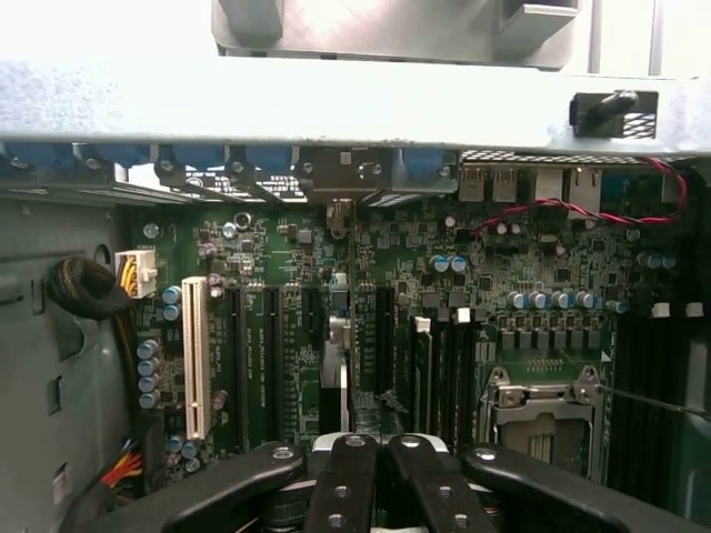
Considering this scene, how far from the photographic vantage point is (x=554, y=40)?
255 millimetres

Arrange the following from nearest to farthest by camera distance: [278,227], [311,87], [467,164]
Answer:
[311,87] → [467,164] → [278,227]

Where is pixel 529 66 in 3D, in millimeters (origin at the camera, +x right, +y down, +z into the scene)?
(103, -122, 257)

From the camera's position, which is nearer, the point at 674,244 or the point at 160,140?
the point at 160,140

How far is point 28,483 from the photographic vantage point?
163mm

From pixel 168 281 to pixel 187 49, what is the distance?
129 millimetres

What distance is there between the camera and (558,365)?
25.6cm

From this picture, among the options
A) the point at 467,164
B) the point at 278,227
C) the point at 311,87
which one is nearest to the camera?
the point at 311,87

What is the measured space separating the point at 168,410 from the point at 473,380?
0.172 m

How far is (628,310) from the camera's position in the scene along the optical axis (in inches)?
9.93

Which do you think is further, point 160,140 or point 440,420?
point 440,420

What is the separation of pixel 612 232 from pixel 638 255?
0.021 m

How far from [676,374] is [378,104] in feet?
0.894

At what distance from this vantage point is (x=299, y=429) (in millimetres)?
249

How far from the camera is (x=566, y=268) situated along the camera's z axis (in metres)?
0.251

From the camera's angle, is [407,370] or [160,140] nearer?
[160,140]

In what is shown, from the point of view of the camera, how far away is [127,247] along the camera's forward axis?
23.3 centimetres

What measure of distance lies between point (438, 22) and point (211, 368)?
0.769 feet

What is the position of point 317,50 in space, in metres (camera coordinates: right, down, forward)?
(-0.021, -0.125, 0.245)

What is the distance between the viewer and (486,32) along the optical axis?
0.252 meters

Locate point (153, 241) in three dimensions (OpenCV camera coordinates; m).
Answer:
(-0.107, -0.016, 0.233)

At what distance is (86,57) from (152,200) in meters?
0.124

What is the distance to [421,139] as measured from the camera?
90 millimetres
